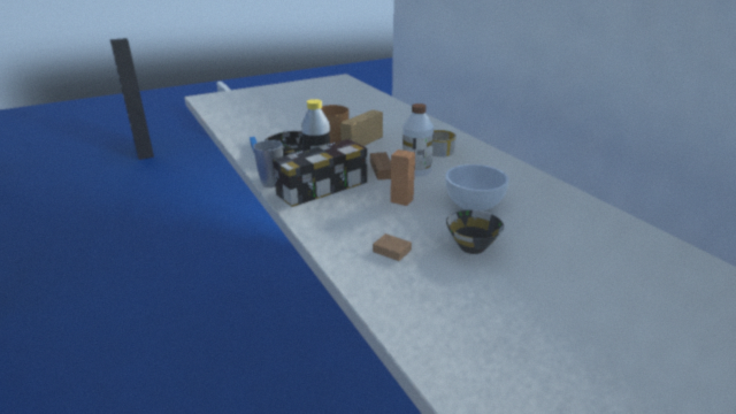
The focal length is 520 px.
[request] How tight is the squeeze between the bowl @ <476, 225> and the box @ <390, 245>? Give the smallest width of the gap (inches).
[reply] 2.5 in.
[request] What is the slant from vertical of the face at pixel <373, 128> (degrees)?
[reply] 0 degrees.
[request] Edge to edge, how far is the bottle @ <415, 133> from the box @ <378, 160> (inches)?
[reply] 0.9 in.
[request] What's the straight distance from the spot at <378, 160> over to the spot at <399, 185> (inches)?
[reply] 6.5 in.
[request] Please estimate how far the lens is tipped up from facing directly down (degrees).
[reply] 61 degrees.
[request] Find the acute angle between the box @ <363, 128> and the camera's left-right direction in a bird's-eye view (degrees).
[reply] 52 degrees.
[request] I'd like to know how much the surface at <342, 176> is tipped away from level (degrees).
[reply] 90 degrees.
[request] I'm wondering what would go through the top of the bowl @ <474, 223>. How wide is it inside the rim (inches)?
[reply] 3.5 in.
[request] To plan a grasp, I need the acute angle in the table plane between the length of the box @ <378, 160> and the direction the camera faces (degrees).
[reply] 9 degrees.
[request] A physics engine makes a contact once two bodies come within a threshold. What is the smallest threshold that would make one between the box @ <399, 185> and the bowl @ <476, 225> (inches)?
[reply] 5.1 in.
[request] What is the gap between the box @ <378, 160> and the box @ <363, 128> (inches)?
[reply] 3.0 in.
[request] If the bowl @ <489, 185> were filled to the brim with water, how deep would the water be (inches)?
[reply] 2.1 in.
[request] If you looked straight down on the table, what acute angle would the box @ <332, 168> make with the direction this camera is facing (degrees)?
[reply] 54 degrees.
